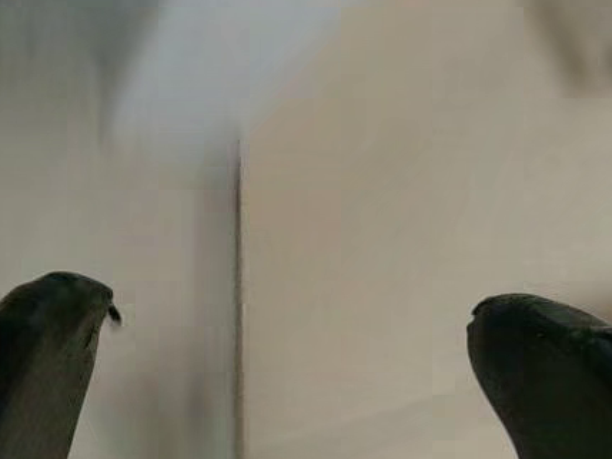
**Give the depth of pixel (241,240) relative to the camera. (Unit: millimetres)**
919

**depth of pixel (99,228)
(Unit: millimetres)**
864

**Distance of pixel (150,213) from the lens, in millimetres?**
934

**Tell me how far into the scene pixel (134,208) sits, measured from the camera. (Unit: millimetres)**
919

